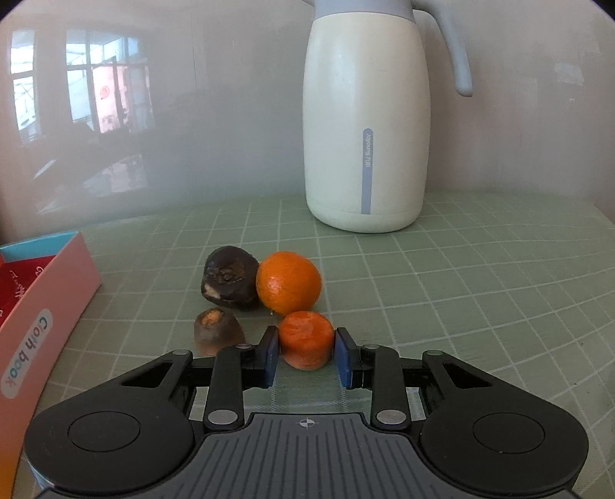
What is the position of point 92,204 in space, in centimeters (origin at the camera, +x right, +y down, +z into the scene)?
(-36.9, -10.5, 38.7)

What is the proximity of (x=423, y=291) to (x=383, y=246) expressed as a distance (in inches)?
2.71

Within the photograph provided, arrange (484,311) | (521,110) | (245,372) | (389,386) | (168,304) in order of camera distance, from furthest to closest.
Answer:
(521,110) → (168,304) → (484,311) → (245,372) → (389,386)

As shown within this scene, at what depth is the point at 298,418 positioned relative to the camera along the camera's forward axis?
61mm

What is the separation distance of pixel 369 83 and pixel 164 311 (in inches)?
10.00

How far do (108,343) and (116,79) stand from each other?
0.370m

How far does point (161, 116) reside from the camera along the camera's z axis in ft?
1.071

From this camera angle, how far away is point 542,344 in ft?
0.495

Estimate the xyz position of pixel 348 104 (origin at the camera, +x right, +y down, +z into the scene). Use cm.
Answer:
(3.6, -13.9, 21.9)

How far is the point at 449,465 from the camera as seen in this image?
42mm

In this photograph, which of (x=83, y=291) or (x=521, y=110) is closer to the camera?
(x=83, y=291)

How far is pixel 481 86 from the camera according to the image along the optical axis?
0.303 meters

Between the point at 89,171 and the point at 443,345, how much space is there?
52.6 cm

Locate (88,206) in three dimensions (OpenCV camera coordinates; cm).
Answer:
(-38.2, -10.2, 38.9)

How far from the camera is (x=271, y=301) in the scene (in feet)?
0.579

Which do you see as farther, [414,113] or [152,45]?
[152,45]

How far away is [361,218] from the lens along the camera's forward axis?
27.0 centimetres

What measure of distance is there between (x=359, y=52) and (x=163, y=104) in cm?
27.6

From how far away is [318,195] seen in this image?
0.945 feet

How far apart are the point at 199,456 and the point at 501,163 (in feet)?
1.668

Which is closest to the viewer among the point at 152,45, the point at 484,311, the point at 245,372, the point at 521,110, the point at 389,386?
the point at 389,386

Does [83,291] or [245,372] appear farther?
[83,291]

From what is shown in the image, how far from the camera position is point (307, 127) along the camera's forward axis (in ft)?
0.864
